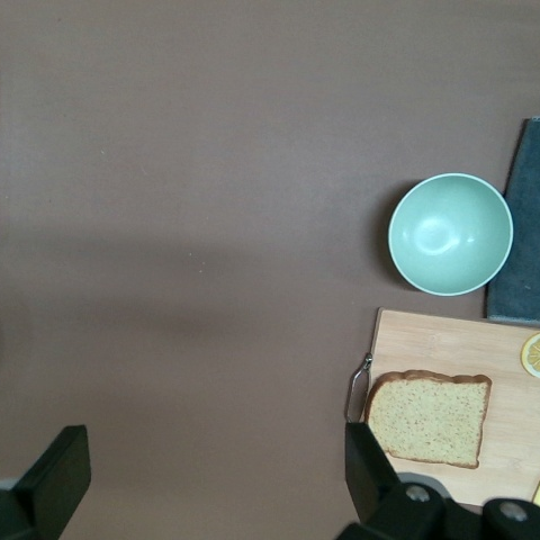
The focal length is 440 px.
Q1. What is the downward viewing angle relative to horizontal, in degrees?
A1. 83°

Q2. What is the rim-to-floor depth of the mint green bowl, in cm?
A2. 3.9 cm

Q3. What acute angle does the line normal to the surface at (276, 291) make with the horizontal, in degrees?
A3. 90°

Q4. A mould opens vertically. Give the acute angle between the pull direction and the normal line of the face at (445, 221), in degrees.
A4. 11°

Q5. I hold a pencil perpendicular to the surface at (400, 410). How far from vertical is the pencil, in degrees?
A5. 1°

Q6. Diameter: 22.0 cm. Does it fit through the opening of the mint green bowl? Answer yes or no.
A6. No

